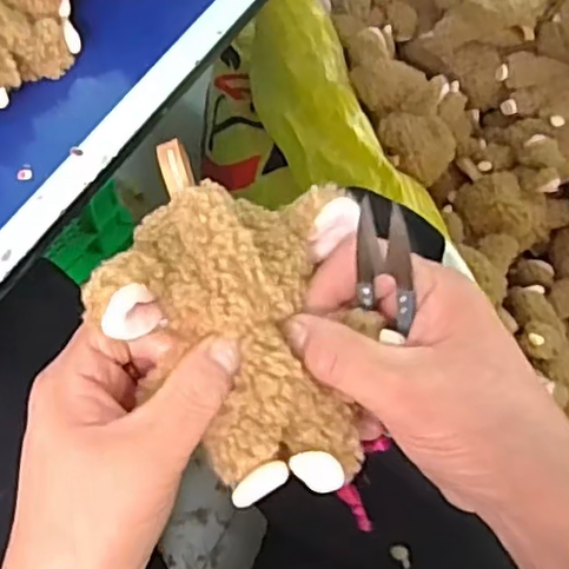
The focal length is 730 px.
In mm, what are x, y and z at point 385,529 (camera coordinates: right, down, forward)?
(58, 145, 462)

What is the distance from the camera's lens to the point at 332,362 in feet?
0.919

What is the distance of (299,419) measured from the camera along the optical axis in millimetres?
279

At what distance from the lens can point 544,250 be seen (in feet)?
2.608

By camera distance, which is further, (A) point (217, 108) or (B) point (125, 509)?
(A) point (217, 108)

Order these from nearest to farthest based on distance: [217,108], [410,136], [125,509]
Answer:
[125,509] → [410,136] → [217,108]

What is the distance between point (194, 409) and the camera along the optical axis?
26.6 cm

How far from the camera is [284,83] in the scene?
0.776 meters

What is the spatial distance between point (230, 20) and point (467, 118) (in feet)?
1.337

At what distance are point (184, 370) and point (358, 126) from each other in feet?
1.628

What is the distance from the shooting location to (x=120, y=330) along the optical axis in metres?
0.270

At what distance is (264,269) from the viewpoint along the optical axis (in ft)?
0.948

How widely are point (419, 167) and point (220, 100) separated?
11.61 inches

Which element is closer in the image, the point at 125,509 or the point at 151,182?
the point at 125,509

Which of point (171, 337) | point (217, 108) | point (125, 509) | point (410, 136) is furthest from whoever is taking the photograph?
point (217, 108)

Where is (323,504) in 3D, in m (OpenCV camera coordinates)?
(0.022, 0.137, 0.478)

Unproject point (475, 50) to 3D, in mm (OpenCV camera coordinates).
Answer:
(194, -241, 760)

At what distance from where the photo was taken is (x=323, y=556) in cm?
47.2

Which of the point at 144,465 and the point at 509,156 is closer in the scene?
the point at 144,465

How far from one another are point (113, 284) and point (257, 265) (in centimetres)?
5.6

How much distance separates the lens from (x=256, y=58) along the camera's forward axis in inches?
33.10

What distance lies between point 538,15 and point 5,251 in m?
0.610

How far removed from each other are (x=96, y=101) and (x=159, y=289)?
17.9 cm
